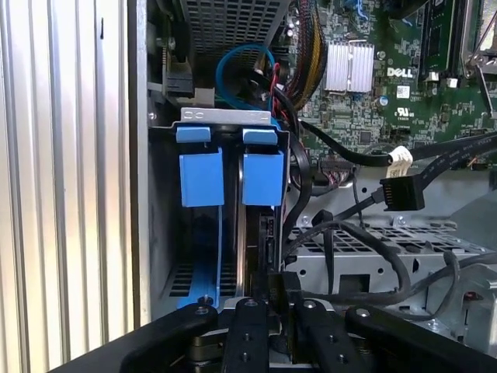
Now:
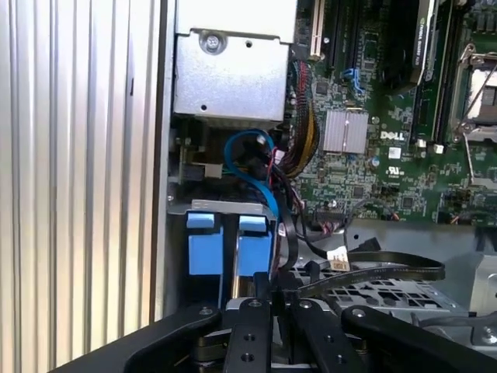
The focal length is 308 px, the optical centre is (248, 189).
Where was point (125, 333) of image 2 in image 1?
[109, 316]
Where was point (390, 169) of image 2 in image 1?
[399, 110]
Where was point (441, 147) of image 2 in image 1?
[455, 80]
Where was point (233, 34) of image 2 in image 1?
out of view
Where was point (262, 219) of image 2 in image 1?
[271, 131]
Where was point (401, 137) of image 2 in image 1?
[409, 74]
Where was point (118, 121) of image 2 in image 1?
[88, 67]
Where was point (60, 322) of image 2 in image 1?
[32, 308]
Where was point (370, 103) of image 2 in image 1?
[374, 36]
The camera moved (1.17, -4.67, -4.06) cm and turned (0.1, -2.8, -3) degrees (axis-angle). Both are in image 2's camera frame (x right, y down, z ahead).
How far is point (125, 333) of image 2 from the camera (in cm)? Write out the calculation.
Same point in image 1: (109, 316)
Lens distortion: small
Corrected for the turn = (109, 316) rotated by (-0.1, 2.8, 3) degrees = (120, 307)
Shift in y = 307 - 333 = -26 px
Pixels from centre = 307 - 189 = 118 px
Depth = (focal length * move down - pixels from centre * move ahead) / shift = (308 * (-4.67) - 118 * (-4.06)) / (-26) = (-1438.36 - (-479.08)) / (-26) = -959.28 / (-26) = 36.9 cm
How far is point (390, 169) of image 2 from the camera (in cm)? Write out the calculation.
Same point in image 1: (399, 110)
Lens distortion: small
Corrected for the turn = (399, 110) rotated by (-0.1, 2.8, 3) degrees = (422, 117)
Shift in y = 117 - 169 = -52 px
Pixels from centre = 117 - 189 = -72 px
Depth = (focal length * move down - pixels from centre * move ahead) / shift = (308 * (-4.67) - (-72) * (-4.06)) / (-52) = (-1438.36 - 292.32) / (-52) = -1730.68 / (-52) = 33.3 cm
